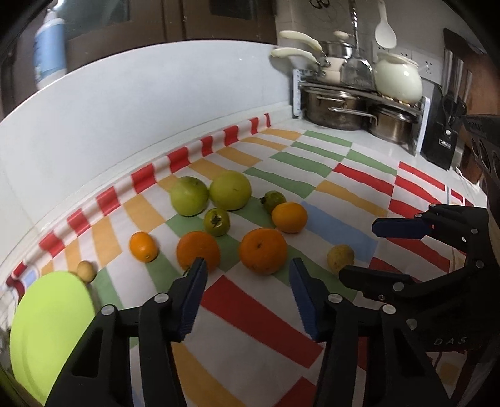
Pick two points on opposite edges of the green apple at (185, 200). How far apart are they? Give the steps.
Physical size ≈ 4.8 cm
Edge pixels: (177, 212), (201, 181)
Size in the image = √((201 - 177)² + (212 - 181)²) = 39 px
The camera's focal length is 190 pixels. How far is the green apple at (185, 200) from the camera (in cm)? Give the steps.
Distance from the camera = focal length × physical size / size in the image = 190 × 4.8 / 39 = 23.4 cm
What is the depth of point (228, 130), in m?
0.388
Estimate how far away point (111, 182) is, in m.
0.258
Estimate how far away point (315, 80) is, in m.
0.467
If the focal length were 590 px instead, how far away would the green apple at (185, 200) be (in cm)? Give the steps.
Distance from the camera = focal length × physical size / size in the image = 590 × 4.8 / 39 = 72.6 cm
